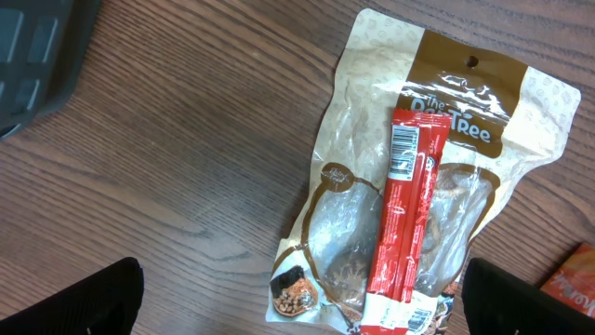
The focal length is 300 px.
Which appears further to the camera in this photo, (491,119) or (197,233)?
(197,233)

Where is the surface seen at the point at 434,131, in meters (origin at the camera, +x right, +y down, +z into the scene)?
(0.080, -0.022, 0.177)

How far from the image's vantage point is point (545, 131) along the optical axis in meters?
0.188

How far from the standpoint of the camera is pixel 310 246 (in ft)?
0.737

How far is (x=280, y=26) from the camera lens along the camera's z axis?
7.81 inches

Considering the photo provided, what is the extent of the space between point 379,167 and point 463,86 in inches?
2.78

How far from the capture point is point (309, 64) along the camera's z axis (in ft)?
0.667

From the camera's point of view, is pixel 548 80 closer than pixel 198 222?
Yes

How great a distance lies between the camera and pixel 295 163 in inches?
8.76

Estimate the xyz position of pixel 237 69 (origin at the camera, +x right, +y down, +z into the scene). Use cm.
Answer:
(-4.2, -6.8, 20.7)

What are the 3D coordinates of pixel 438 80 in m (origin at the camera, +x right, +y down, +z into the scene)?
(0.086, -0.054, 0.185)

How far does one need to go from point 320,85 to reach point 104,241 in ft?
0.719

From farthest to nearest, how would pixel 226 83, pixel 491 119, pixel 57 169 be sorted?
pixel 57 169 → pixel 226 83 → pixel 491 119

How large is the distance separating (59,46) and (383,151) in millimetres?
203

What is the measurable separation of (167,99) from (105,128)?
0.183 ft

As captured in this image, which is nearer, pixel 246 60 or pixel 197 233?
pixel 246 60

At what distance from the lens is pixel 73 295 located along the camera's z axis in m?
0.067

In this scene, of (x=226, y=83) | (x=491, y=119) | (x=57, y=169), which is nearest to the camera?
(x=491, y=119)

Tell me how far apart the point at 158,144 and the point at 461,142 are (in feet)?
0.684

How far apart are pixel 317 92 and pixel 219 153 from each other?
8.4 cm

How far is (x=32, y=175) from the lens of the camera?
0.788 feet

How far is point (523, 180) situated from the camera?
215mm

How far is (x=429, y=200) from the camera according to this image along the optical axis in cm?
18.5
